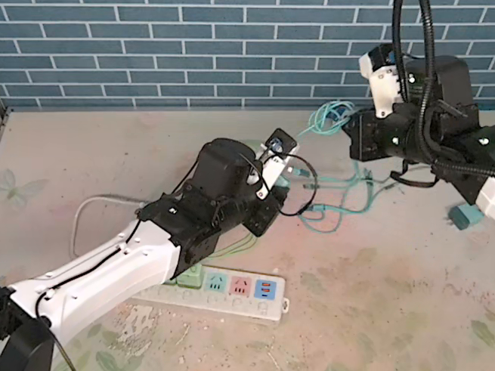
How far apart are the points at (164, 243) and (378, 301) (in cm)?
51.0
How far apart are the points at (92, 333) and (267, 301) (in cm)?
29.2
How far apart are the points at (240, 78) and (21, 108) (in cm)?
51.3
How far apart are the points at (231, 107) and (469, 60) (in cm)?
52.4
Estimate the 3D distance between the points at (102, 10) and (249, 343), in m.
0.675
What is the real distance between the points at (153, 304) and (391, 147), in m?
0.483
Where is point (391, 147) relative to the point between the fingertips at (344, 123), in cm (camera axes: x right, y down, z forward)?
3.6, 3.8, -12.1
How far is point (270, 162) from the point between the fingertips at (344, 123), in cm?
15.3
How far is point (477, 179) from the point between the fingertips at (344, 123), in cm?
28.2
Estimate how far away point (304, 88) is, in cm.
124.3
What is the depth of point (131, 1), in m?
1.069
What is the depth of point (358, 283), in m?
0.976
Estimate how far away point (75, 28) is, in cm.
111.2
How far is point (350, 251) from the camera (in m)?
1.023
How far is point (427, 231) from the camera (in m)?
1.048
